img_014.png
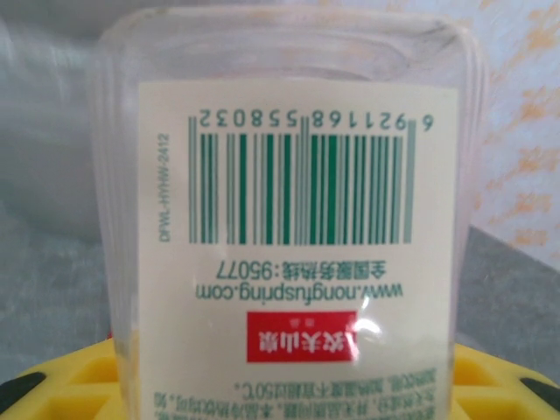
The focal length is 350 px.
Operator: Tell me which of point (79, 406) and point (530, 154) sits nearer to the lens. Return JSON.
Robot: {"estimate": "point (79, 406)"}
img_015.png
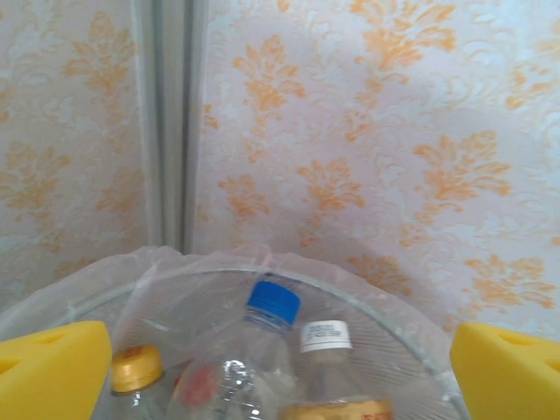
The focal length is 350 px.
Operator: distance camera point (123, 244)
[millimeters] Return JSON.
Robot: {"estimate_mm": 351}
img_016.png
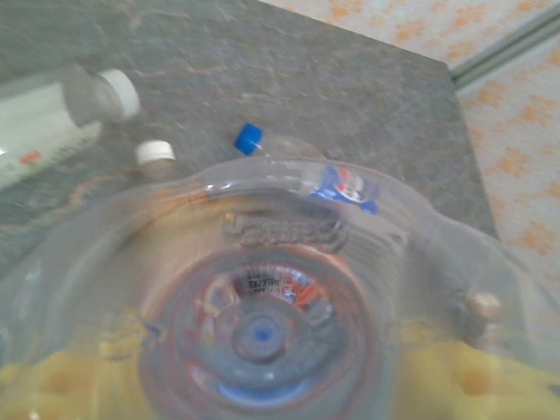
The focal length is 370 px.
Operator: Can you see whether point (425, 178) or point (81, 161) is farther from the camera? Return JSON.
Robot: {"estimate": "point (425, 178)"}
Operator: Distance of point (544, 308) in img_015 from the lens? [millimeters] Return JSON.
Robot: {"estimate_mm": 238}
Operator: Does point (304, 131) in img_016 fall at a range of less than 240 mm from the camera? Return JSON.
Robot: {"estimate": false}
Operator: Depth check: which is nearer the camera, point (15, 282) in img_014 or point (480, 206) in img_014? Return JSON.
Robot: {"estimate": "point (15, 282) in img_014"}
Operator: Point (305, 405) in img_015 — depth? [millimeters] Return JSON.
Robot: {"estimate_mm": 177}
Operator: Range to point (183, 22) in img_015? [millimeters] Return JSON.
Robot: {"estimate_mm": 230}
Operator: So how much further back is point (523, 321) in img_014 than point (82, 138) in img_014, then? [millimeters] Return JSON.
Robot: {"estimate_mm": 360}
